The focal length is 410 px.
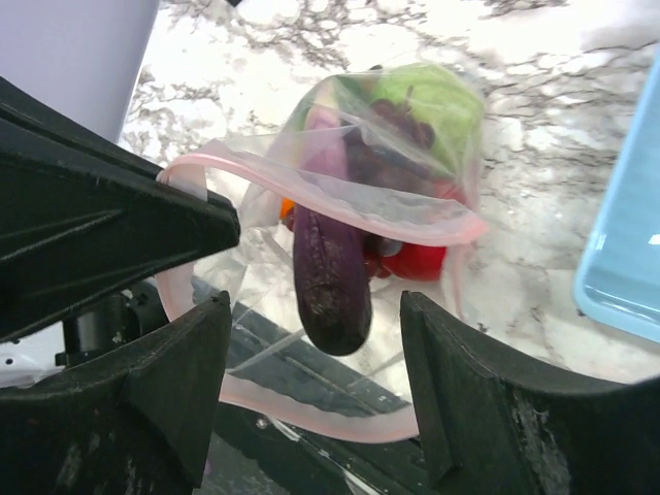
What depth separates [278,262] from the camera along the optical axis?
0.463m

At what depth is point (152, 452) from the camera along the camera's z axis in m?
0.085

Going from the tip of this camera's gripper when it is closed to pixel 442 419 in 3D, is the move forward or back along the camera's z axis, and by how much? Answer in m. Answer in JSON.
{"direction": "back", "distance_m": 0.052}

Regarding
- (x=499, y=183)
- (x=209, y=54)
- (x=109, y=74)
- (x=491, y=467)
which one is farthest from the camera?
(x=109, y=74)

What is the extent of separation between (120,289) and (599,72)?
1.244 ft

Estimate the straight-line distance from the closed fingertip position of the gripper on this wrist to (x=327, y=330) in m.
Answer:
0.071

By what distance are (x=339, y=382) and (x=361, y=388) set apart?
0.081 ft

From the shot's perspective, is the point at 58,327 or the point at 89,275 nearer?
the point at 89,275

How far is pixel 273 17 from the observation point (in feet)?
1.617

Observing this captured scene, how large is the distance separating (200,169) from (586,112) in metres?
0.331

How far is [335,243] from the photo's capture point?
205 millimetres

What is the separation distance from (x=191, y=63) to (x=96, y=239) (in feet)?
1.729

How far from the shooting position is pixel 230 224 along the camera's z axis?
132 millimetres

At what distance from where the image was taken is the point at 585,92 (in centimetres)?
32.8

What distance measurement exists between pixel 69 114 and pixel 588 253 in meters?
0.695

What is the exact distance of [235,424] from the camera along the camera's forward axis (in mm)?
473

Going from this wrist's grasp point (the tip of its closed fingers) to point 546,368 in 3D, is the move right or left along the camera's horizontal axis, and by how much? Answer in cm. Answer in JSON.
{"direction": "right", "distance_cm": 4.7}

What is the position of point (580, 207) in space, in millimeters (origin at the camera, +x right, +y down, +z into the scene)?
(200, -35, 324)

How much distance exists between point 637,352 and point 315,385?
0.288 m

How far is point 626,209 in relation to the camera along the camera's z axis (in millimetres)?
306

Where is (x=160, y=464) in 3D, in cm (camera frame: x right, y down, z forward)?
(-3.8, 4.7, 8.8)

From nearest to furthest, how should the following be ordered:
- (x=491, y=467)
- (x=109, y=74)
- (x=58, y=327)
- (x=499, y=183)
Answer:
1. (x=491, y=467)
2. (x=499, y=183)
3. (x=58, y=327)
4. (x=109, y=74)

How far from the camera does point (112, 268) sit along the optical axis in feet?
0.407

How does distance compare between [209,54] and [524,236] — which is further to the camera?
[209,54]

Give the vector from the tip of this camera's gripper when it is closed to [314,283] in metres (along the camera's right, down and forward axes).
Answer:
(-0.004, -0.003, 0.060)

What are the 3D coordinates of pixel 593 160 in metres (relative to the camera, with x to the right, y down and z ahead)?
(0.209, -0.072, 0.322)

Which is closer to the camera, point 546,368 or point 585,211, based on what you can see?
point 546,368
